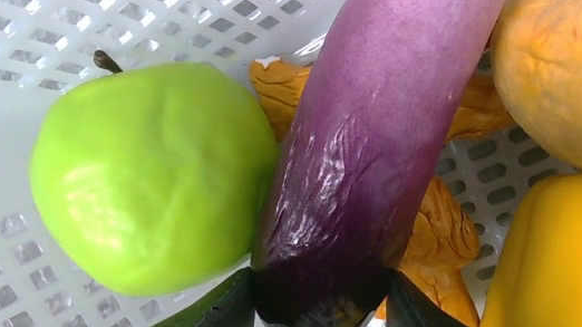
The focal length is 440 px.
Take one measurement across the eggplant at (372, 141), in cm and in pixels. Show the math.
Real size ≈ 3.9 cm
Edge pixels: (297, 111), (435, 167)
Size in the image = sqrt((435 - 297)^2 + (167 - 111)^2) = 149 px
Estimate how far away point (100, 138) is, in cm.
11.7
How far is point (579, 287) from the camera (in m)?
0.111
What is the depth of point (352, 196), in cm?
10.9
